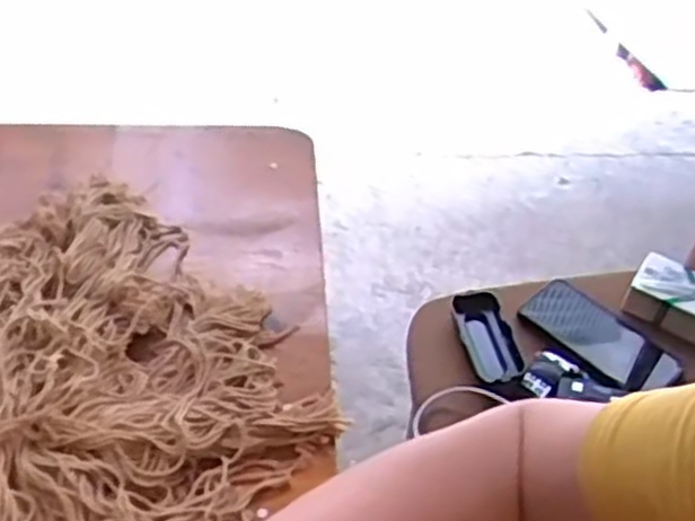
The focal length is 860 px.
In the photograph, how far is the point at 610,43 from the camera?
2317mm

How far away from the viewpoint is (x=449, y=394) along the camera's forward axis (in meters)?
0.825

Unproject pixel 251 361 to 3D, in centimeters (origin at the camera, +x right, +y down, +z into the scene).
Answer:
(-5.5, 5.7, 49.4)

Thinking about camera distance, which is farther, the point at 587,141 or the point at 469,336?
the point at 587,141

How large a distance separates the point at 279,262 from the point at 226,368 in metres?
0.098

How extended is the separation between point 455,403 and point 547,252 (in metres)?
0.771

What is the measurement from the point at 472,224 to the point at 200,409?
1120 millimetres

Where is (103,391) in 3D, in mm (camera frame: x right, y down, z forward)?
(-131, 71, 471)

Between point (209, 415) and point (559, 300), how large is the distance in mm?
545

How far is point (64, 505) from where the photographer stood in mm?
412

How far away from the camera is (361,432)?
1.243m

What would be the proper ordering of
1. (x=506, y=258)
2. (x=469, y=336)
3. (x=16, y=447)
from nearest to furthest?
1. (x=16, y=447)
2. (x=469, y=336)
3. (x=506, y=258)

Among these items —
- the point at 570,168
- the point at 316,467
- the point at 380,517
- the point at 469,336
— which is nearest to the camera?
the point at 380,517

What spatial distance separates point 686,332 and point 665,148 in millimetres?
964

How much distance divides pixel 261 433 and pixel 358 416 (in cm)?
83.4

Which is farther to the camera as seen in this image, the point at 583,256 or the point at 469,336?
the point at 583,256

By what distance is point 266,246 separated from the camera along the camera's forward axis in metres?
0.571

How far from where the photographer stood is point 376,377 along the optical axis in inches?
52.22

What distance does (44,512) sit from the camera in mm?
411

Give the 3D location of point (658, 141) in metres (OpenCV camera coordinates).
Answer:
(0.640, -0.245, 1.752)

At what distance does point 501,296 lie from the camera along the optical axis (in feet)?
3.085

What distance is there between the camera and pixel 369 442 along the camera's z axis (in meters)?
1.242

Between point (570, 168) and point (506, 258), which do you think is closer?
point (506, 258)
